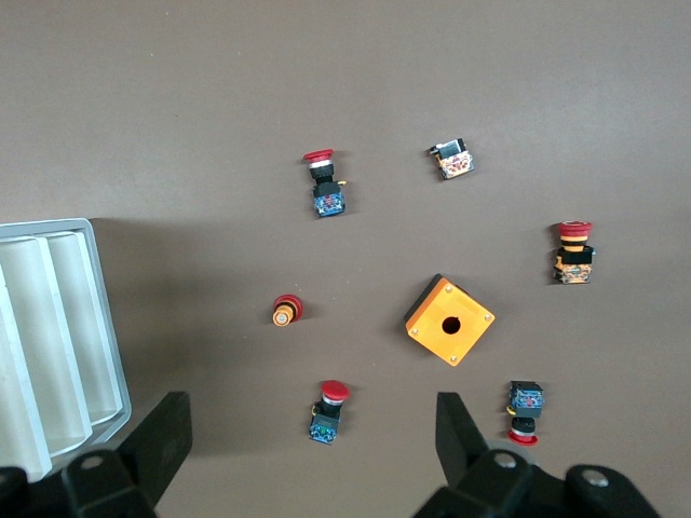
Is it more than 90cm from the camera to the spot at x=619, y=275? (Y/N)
N.

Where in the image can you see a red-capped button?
x=327, y=410

